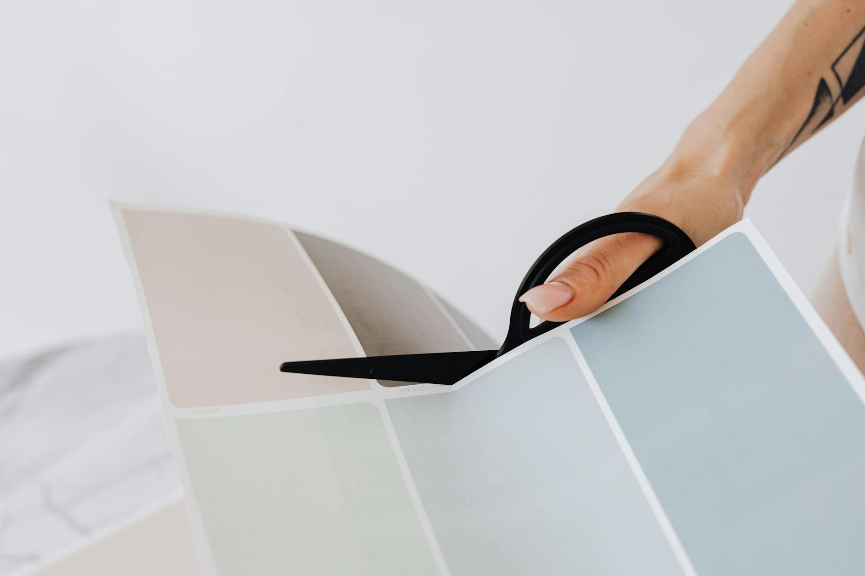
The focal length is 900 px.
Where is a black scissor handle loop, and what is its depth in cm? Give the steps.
Pixel: (583, 238)
Opposite edges: (498, 352), (671, 222)
Size in pixels = sqrt((671 - 498)**2 + (352 - 222)**2) = 216 px
Actual size ~ 9.9 cm
Distance = focal length * actual size / size in pixels = 900 * 9.9 / 216 = 41.2 cm
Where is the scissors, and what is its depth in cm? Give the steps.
Pixel: (518, 312)
Opposite edges: (283, 371), (677, 229)
Size in pixels = sqrt((677 - 283)**2 + (371 - 229)**2) = 419 px
Actual size ~ 19.4 cm
Distance = focal length * actual size / size in pixels = 900 * 19.4 / 419 = 41.7 cm
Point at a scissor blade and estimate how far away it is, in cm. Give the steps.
Pixel: (400, 366)
Opposite edges: (279, 369), (494, 357)
Size in pixels = sqrt((494 - 279)**2 + (369 - 357)**2) = 215 px
Actual size ~ 10.1 cm
Distance = focal length * actual size / size in pixels = 900 * 10.1 / 215 = 42.3 cm
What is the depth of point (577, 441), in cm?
38.7
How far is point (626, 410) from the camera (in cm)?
37.7
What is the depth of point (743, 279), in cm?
36.5
